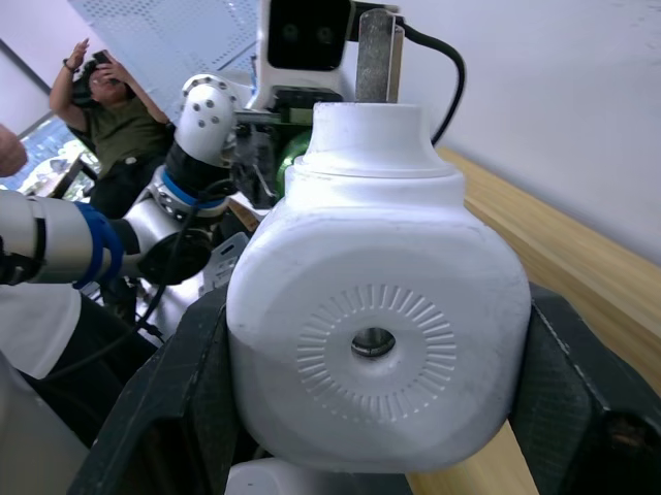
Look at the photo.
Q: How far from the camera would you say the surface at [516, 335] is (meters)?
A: It's 0.073 m away.
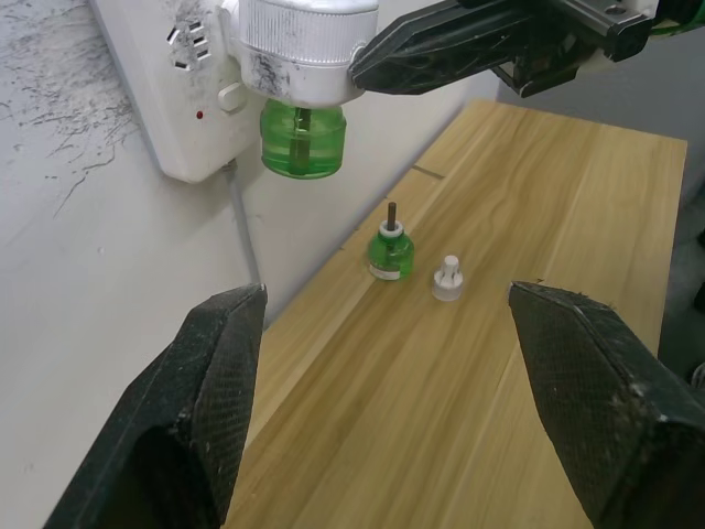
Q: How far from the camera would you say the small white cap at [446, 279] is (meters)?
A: It's 0.386 m away.
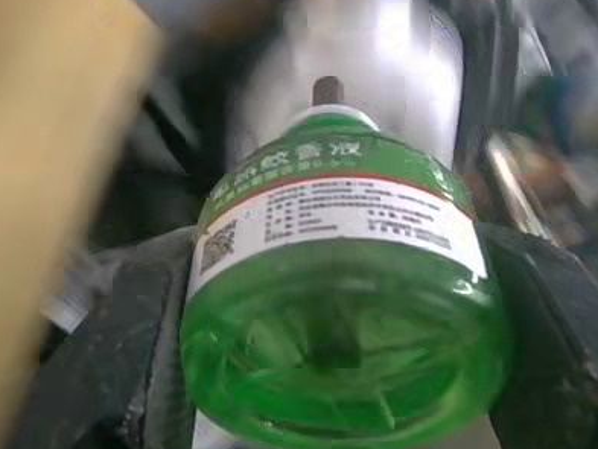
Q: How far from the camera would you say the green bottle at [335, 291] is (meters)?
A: It's 0.068 m away.
